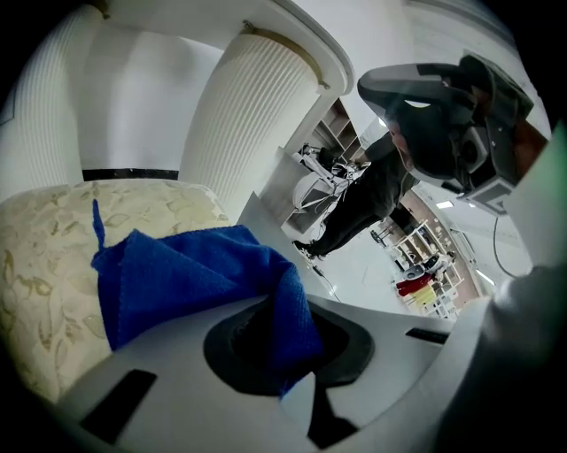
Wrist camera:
* **excess range of the surface at (292,137) relative to the blue cloth at (195,284):** 31.8 inches
* **line length the surface at (265,195) to the blue cloth at (195,284):** 44.2 inches
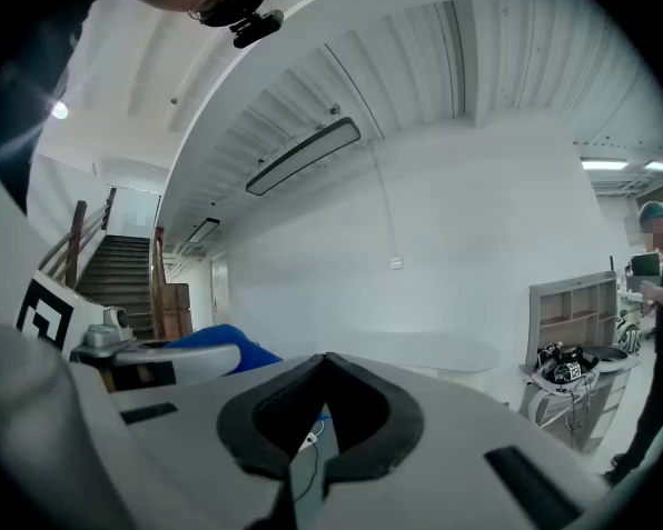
* **excess range of the surface at (315,313) relative to the surface at (422,192):** 18.9 inches
* **line length the surface at (422,192) to the surface at (442,249):** 19.3 inches
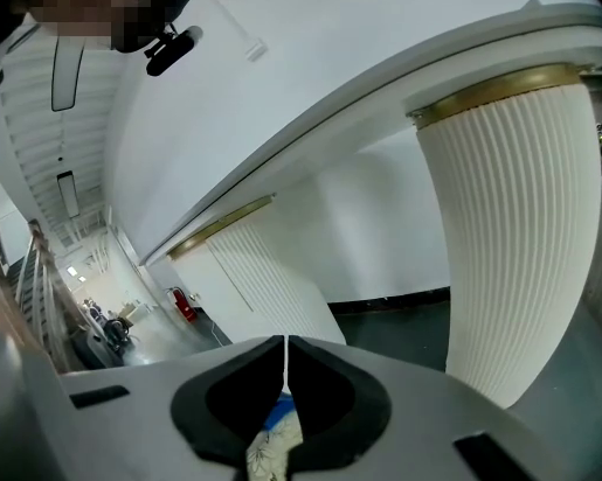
* **excess range of the surface at (350,246) relative to the surface at (257,350):** 26.3 inches
* **line length the surface at (174,260) to the surface at (310,277):** 17.2 inches
